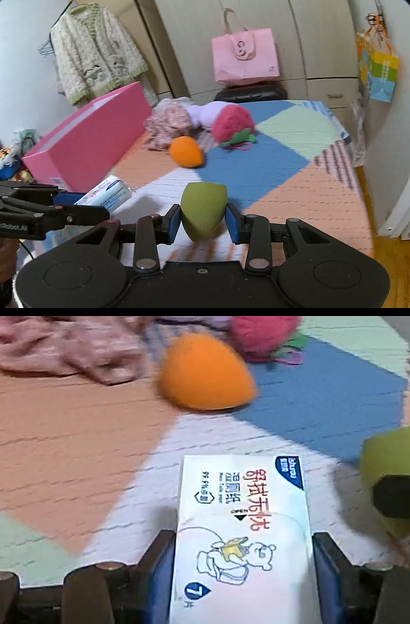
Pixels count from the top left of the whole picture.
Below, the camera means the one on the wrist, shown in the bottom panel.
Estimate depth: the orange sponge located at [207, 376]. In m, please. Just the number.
0.272

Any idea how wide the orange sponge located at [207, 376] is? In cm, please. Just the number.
5.0

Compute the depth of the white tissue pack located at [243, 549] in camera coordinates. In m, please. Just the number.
0.143

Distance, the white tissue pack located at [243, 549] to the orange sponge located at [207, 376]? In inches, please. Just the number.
5.7

